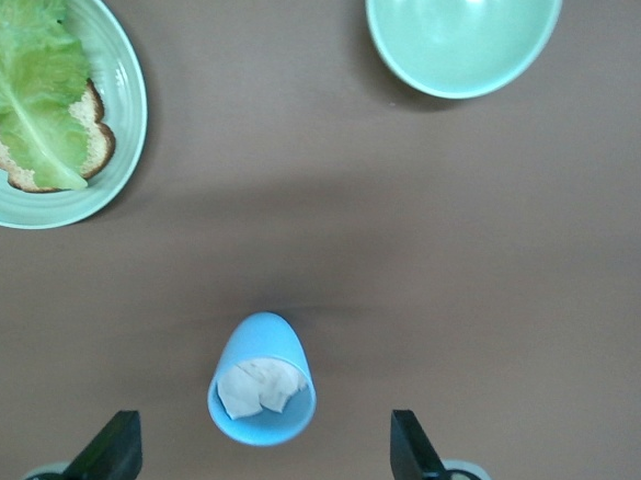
### how far forward must the claw go to be level with the cup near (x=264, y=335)
6.8 in forward.

### Are the gripper and the cup aligned to within 0.3 in?
no

